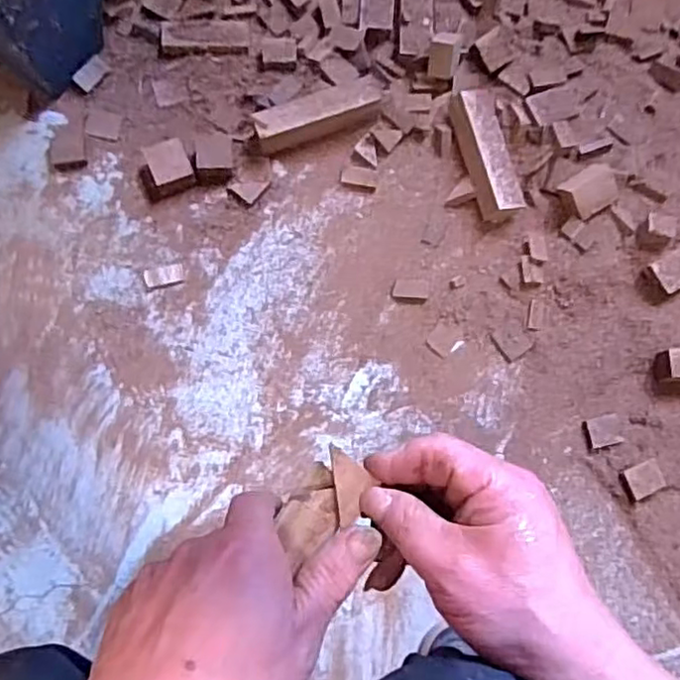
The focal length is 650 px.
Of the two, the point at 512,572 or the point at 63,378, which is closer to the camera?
the point at 512,572

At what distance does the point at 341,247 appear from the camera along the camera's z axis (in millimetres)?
678

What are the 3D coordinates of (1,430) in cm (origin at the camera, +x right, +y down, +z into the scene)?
(-31.8, 8.6, 62.2)

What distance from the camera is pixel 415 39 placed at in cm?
69.1

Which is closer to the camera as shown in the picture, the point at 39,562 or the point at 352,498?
the point at 352,498

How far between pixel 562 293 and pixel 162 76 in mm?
477

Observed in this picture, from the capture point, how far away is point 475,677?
251mm

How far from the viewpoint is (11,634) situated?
1.926 ft

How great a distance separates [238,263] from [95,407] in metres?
0.198

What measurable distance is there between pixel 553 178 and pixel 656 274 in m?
0.144

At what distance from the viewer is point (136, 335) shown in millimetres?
651

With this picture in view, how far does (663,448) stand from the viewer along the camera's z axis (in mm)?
640

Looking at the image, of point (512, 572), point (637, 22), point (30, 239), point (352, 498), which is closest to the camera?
point (512, 572)

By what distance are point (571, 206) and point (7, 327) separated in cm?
57.2

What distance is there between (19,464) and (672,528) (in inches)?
25.08

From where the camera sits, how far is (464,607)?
0.857 ft

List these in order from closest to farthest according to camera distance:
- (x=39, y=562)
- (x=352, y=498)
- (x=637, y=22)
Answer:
(x=352, y=498) < (x=39, y=562) < (x=637, y=22)

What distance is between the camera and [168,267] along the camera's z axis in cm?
66.5

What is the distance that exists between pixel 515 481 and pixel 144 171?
1.763 ft

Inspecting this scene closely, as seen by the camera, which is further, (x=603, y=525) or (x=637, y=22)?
(x=637, y=22)

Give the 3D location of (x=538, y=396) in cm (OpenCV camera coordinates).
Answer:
(20.3, 5.7, 65.2)

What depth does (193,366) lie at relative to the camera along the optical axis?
0.647 m

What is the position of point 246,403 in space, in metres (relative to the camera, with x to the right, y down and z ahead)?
(-0.092, 0.063, 0.643)
